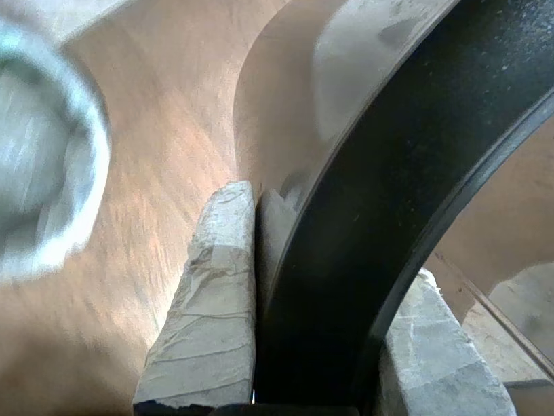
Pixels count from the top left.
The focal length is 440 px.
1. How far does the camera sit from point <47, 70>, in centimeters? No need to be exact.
approximately 34 centimeters
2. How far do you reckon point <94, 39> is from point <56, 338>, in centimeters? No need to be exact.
approximately 45 centimeters
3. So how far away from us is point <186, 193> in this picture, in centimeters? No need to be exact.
approximately 70 centimeters
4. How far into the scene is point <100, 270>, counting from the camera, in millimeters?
approximately 669 millimeters
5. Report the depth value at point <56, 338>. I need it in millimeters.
approximately 663 millimeters
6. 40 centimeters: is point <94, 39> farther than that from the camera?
yes
